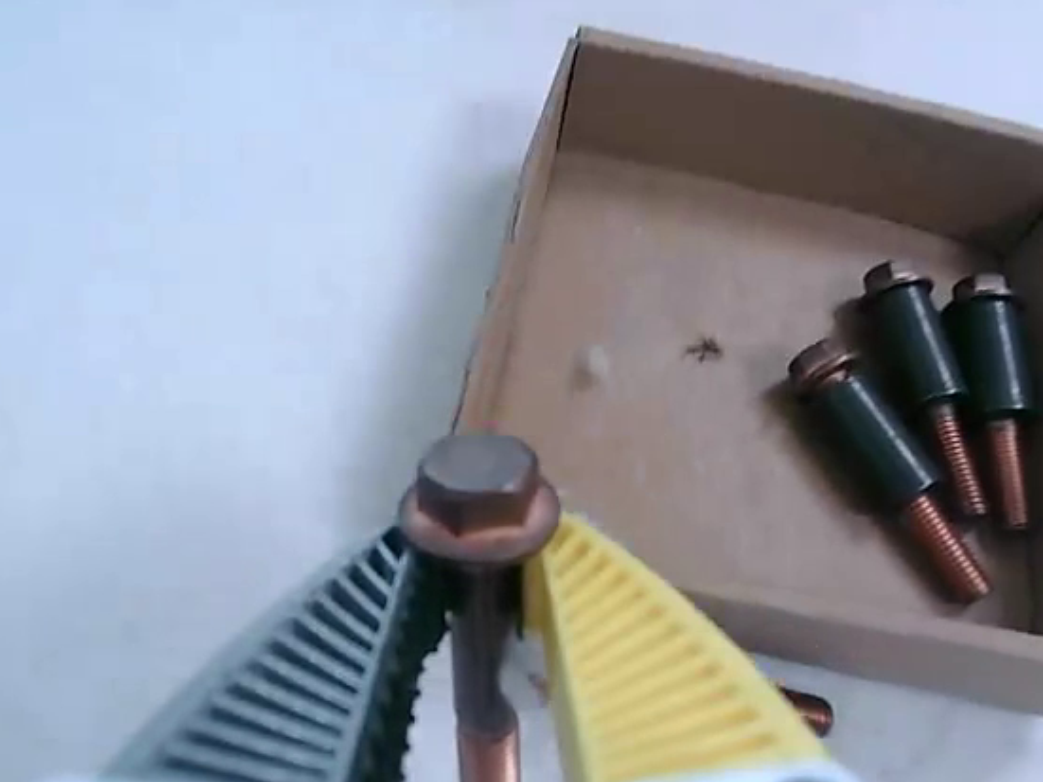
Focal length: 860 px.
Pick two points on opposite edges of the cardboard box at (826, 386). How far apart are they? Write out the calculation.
Real size ≈ 16.9 cm
Endpoints: (765, 653), (893, 97)
Size in the image = sqrt((893 - 765)^2 + (653 - 97)^2) = 571 px
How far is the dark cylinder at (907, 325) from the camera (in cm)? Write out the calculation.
Real size ≈ 4.7 cm
Endpoints: (886, 264), (933, 400)
Size in the image = sqrt((933 - 886)^2 + (400 - 264)^2) = 144 px
Depth = focal length * real size / size in the image = 860 * 4.7 / 144 = 28.1 cm
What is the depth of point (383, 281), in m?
0.289
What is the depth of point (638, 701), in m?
0.090
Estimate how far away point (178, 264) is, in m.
0.278
